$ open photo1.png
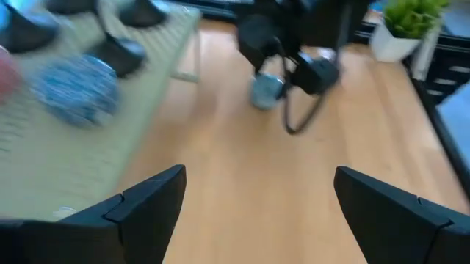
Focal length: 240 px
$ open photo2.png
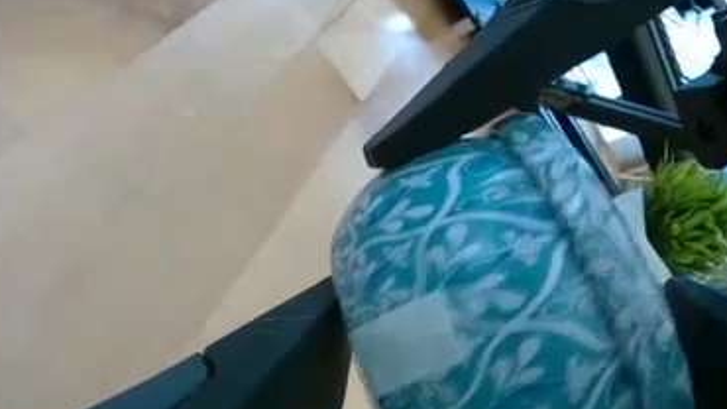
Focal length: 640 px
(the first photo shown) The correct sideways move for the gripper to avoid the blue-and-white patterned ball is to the right.
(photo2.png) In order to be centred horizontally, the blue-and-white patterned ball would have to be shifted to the left.
